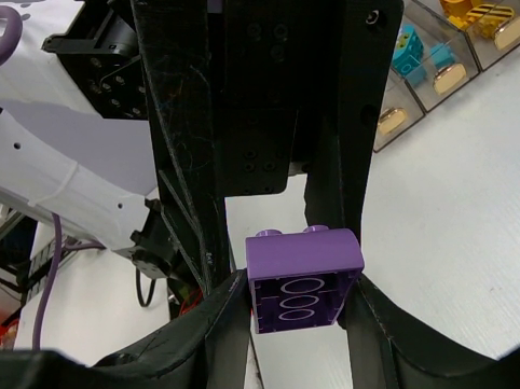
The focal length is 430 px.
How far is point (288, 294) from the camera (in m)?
0.134
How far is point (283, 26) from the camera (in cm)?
15.0
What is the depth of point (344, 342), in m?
0.440
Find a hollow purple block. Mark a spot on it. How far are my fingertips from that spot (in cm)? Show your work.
Where the fingertips would meet: at (298, 279), depth ~ 14.9 cm
Hollow purple block: at (303, 275), depth ~ 11.5 cm
Forward = object depth - fingertip depth = 11.5 - 14.9 = -3.4 cm
Right of the fingertips ~ 0.1 cm
Down from the fingertips ~ -0.6 cm
Distance = sqrt(forward**2 + right**2 + down**2) = sqrt((-3.4)**2 + 0.1**2 + (-0.6)**2) = 3.5 cm
